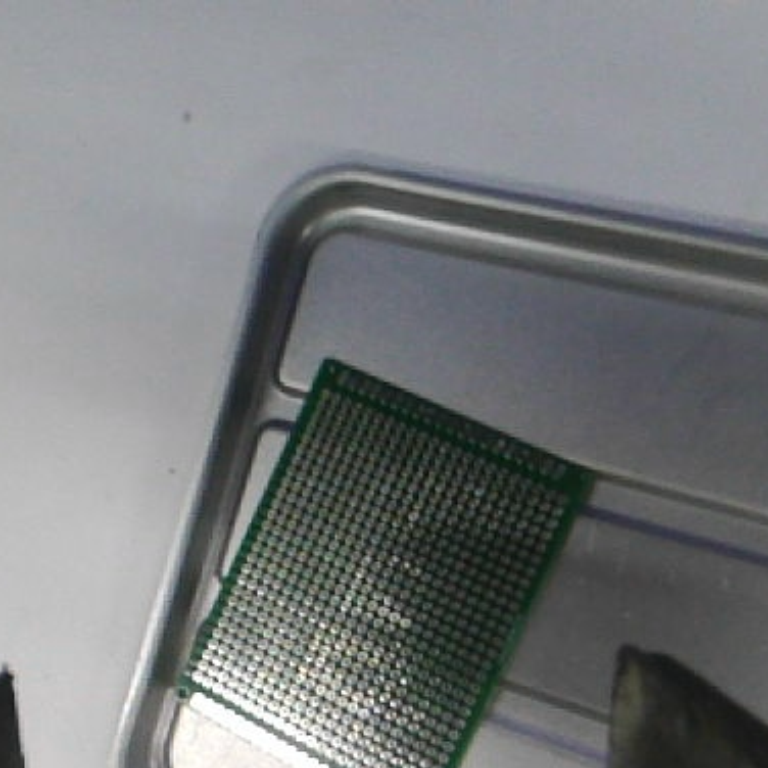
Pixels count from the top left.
Query: How wide does the circuit board measure?
1: 2 in
2: 4 in
Result: 1
Query: Find the distance between the circuit board and the camera.
1: 12 in
2: 8 in
Result: 2
Query: From this vantage point, how far off is the tray?
1: 7 in
2: 23 in
3: 13 in
Result: 1
